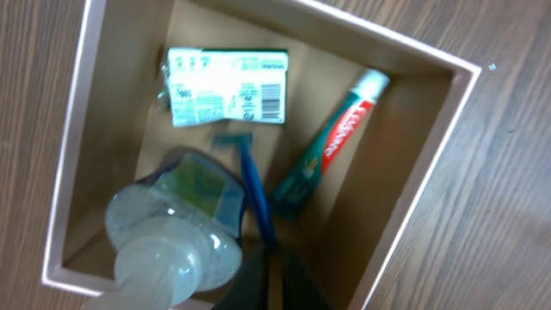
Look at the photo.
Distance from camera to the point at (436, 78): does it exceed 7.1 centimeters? yes
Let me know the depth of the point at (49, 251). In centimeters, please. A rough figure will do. 15 centimeters
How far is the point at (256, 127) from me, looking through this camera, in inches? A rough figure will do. 10 inches
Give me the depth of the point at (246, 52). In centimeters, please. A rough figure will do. 20 centimeters
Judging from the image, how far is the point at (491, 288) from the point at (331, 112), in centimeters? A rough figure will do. 27 centimeters
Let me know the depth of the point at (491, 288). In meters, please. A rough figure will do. 0.30 meters
